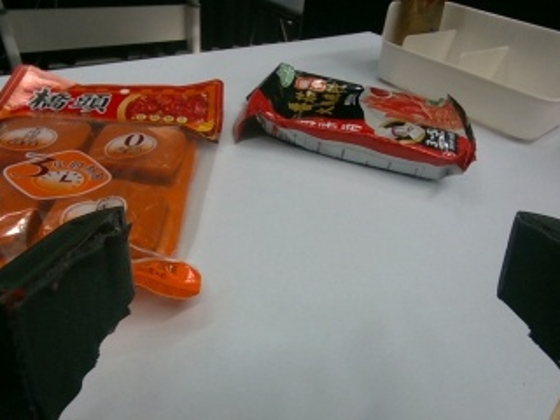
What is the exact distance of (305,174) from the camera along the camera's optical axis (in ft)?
1.011

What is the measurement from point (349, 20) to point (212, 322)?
147.5cm

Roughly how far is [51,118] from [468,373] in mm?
326

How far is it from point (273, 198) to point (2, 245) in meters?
0.163

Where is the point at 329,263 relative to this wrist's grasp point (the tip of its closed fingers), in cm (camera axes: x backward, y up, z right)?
(-12.0, -2.5, 2.1)

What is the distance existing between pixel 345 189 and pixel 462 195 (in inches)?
3.96

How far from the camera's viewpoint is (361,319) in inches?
8.00

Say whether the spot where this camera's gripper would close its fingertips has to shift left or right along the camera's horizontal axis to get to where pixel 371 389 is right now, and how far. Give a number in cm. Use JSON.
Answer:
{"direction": "right", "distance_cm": 3.2}

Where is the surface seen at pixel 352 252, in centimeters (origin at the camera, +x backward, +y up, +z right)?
(-24.3, -2.7, 4.6)

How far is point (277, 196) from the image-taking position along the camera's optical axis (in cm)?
28.0

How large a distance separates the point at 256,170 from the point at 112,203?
11.7 centimetres

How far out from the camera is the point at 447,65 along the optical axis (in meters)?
0.426

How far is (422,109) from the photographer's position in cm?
35.6

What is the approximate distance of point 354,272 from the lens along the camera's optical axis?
22.9 centimetres

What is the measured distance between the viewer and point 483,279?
23.8 centimetres

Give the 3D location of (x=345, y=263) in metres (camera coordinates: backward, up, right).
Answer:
(-0.235, -0.033, 0.040)

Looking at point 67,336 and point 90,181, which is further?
point 90,181

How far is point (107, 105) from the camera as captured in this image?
1.107ft

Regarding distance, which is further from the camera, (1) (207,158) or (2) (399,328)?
(1) (207,158)

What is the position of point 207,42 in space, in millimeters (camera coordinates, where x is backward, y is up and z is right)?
(-2352, 1037, -451)

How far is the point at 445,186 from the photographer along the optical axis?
0.320 meters

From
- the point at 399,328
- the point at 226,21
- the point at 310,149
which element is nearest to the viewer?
the point at 399,328

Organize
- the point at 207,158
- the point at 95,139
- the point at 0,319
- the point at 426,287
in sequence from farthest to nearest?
the point at 207,158 > the point at 95,139 > the point at 426,287 > the point at 0,319

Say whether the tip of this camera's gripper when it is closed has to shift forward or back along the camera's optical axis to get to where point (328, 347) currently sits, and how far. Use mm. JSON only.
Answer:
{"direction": "forward", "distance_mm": 74}

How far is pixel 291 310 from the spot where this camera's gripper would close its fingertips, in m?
0.099

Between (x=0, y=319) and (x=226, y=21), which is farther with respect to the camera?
(x=226, y=21)

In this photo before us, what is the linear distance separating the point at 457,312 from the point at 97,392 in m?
0.187
